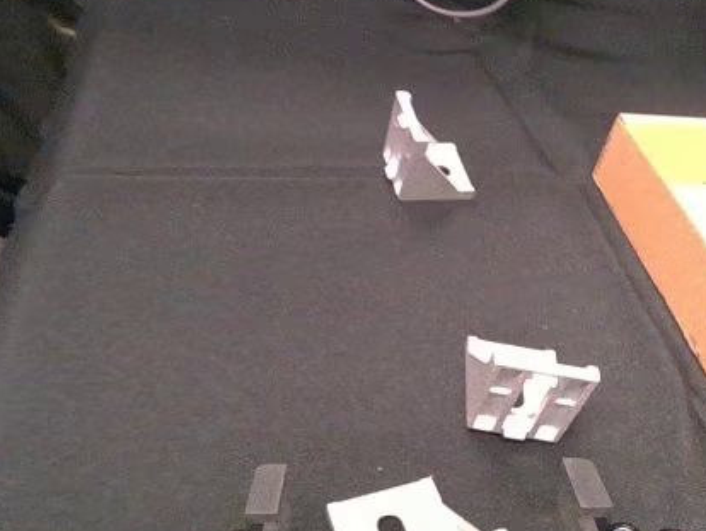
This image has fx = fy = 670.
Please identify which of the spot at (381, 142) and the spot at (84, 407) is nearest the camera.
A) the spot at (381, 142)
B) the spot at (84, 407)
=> B
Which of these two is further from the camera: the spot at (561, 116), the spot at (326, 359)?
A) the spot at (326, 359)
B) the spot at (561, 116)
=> B
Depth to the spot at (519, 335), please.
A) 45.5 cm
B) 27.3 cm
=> B
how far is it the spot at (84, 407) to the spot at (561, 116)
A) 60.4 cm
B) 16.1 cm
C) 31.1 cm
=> C
